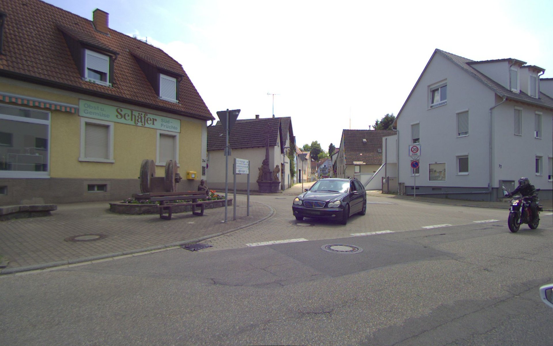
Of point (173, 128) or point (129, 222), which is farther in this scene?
point (173, 128)

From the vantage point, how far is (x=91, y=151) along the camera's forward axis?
1279cm

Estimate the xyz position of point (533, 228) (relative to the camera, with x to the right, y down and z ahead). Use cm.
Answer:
(747, 150, 830)

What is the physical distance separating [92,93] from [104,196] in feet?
14.5

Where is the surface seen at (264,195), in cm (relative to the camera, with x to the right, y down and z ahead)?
(-94, 130, 1860)

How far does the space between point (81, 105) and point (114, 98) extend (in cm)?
140

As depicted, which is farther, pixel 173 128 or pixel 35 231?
pixel 173 128

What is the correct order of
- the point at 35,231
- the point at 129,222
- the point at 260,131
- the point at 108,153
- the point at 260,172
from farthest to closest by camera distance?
the point at 260,131, the point at 260,172, the point at 108,153, the point at 129,222, the point at 35,231

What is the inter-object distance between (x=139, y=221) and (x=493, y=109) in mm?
21354

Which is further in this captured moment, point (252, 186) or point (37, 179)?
point (252, 186)

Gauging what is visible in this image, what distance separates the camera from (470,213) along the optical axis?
39.0 feet

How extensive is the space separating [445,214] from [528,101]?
14.4 meters

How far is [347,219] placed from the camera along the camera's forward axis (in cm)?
932

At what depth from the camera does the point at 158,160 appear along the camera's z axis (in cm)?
1535

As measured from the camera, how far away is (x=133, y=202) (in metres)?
9.51

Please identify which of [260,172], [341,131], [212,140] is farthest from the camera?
[341,131]

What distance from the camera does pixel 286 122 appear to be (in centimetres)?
4517

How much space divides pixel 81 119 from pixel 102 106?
3.56ft

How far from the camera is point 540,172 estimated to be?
20.8 meters

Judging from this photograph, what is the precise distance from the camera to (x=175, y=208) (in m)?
10.0

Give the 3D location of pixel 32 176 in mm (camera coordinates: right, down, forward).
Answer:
(-9535, 58, 10964)

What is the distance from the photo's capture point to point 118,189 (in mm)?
13490

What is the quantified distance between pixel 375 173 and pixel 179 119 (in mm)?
27001
